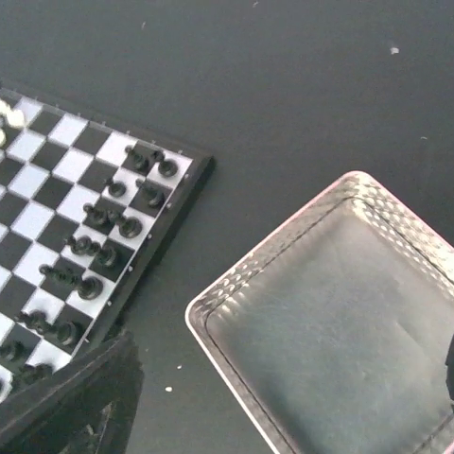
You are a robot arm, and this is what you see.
Forward distance along the approach axis, fingertips to the board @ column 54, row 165? No need to be exact. Reply in plain English. -> Approx. 27 centimetres.
The board is to the right of the end effector, true? (yes/no) -> no
aim check on the black pawn @ column 167, row 167, tolerance 5 centimetres
(yes/no) -> no
What's the along-axis gap between the gripper tips and the black pawn @ column 167, row 167? No need to be exact. Reply in plain English. -> Something like 25 centimetres.
